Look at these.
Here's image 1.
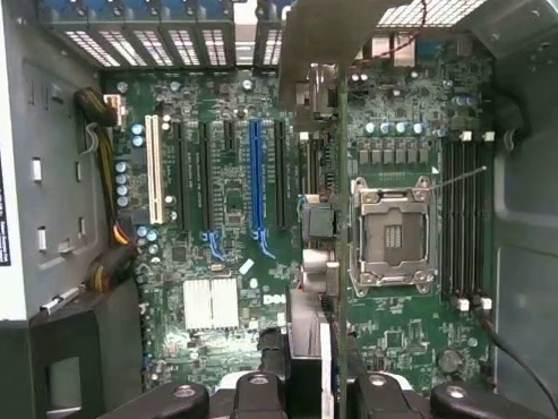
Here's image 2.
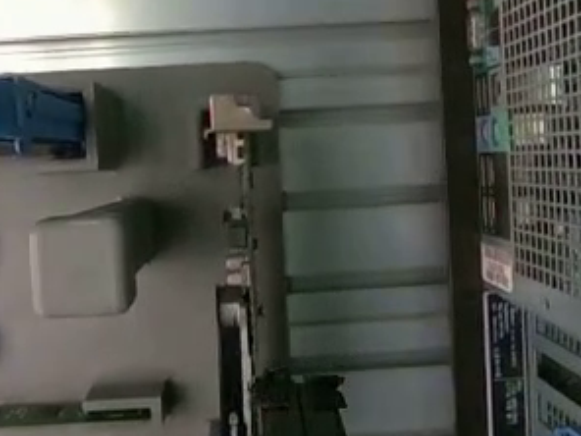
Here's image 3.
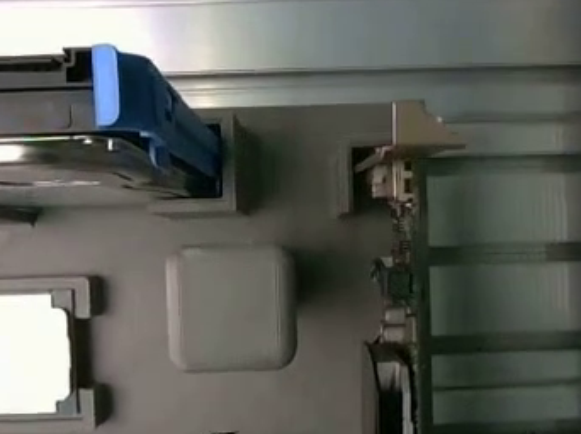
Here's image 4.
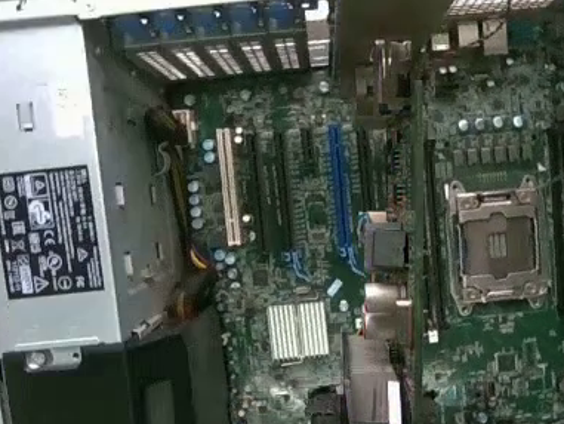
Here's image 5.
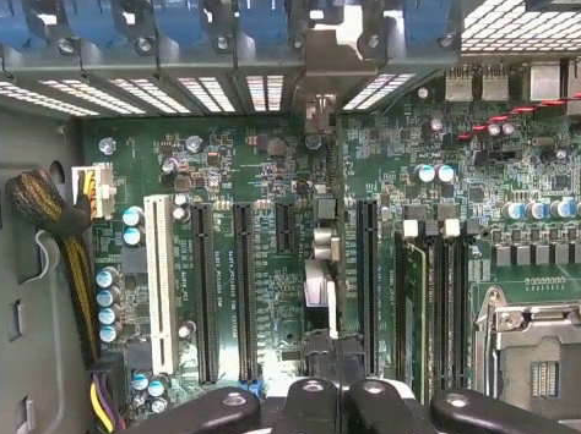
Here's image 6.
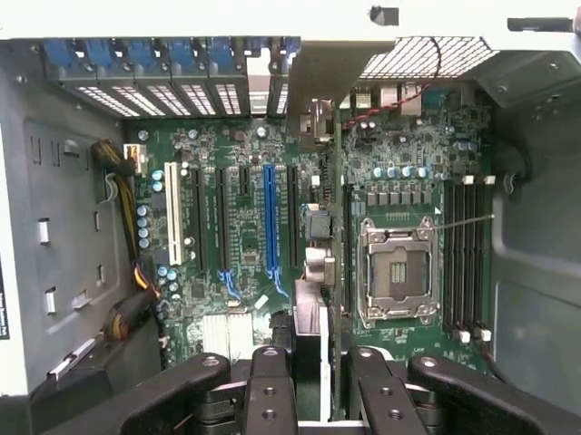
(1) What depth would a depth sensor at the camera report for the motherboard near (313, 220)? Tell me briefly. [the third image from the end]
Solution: 443 millimetres, roughly.
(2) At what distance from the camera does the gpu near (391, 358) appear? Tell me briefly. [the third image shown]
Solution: About 220 millimetres from the camera.
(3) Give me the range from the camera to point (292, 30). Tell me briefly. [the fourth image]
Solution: Its depth is about 335 millimetres.
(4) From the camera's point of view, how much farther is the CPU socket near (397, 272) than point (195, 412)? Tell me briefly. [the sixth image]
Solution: It's 233 millimetres deeper.
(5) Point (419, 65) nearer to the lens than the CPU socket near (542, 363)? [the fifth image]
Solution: Yes
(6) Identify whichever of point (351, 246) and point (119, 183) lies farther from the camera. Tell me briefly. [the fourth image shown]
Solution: Point (351, 246) sits farther back.
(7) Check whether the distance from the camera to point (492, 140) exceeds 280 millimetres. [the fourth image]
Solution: Yes
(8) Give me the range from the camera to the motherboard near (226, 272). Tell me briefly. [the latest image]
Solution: Estimated at 310 millimetres.
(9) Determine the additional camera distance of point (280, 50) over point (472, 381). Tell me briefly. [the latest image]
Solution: Point (280, 50) is 104 millimetres farther back.
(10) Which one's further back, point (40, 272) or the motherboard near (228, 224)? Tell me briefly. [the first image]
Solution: It would be the motherboard near (228, 224).
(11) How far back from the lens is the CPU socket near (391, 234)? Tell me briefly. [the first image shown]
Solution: Its depth is about 383 millimetres.
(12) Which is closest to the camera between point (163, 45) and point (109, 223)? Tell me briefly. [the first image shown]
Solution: Point (163, 45), it seems.
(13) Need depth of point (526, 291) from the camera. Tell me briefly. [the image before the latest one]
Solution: Around 250 millimetres.
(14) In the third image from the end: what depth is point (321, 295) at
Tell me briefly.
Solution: Point (321, 295) sits about 443 millimetres away.
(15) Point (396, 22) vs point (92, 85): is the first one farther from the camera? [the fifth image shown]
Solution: No
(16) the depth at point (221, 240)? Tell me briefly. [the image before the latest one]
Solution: Maybe 243 millimetres.
